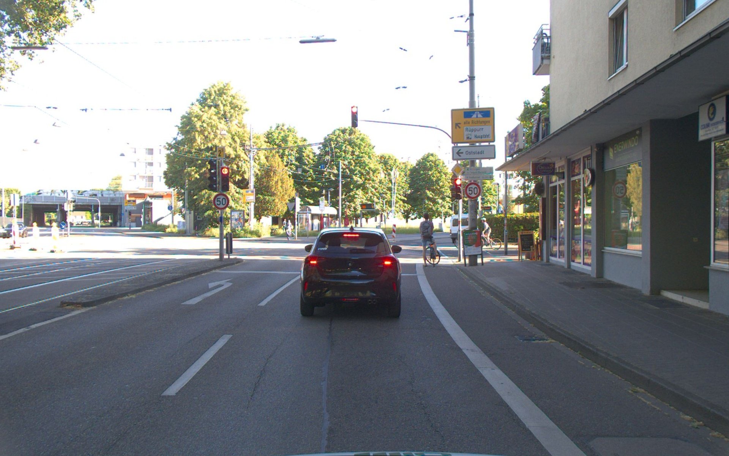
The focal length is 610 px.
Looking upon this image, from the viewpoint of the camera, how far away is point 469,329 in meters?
9.33

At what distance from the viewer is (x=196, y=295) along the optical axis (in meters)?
12.8

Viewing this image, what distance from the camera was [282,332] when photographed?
8809 millimetres

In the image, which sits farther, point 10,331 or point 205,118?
point 205,118

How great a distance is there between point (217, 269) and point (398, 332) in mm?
11212

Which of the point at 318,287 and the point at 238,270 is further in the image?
the point at 238,270

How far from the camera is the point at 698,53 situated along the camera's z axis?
6.85 meters

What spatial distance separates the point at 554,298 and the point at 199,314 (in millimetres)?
6488

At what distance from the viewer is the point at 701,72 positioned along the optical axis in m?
7.79

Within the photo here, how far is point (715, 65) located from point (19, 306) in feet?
37.8

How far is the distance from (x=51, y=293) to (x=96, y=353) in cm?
690

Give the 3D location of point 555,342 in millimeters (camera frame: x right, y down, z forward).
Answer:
(2537, 1541, 8391)

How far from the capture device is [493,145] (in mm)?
21880

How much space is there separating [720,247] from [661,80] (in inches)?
115

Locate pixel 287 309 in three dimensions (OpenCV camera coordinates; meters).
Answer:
(-1.47, 1.45, 10.93)

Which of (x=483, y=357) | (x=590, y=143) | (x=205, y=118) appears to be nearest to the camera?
(x=483, y=357)

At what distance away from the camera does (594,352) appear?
291 inches

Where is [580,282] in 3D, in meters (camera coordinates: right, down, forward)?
(4.81, 1.26, 14.03)

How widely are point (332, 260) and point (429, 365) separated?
3.36 m

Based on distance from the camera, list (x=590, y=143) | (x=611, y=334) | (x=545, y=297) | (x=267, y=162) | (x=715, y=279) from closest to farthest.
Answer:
(x=611, y=334) < (x=715, y=279) < (x=545, y=297) < (x=590, y=143) < (x=267, y=162)

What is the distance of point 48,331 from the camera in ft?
27.8

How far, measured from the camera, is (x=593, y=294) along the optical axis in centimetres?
1177

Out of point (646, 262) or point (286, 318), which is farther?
point (646, 262)
